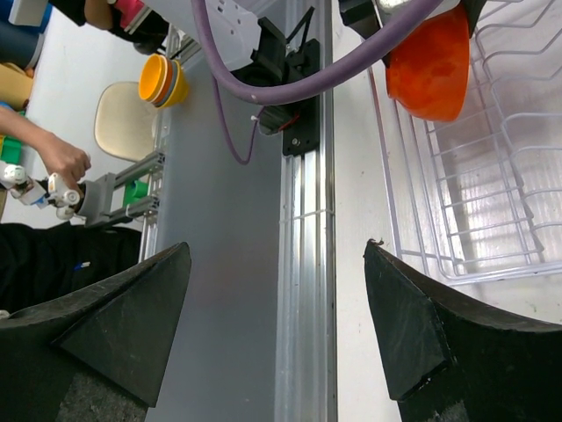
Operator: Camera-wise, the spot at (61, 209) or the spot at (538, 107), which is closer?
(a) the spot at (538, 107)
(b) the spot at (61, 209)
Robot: (a) the spot at (538, 107)
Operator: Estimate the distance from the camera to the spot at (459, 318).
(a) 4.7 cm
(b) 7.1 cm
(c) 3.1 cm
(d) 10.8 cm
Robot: (b) 7.1 cm
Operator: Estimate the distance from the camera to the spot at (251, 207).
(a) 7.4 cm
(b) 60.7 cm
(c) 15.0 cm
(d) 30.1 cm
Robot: (b) 60.7 cm
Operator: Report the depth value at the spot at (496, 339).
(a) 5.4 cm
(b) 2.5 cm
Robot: (a) 5.4 cm
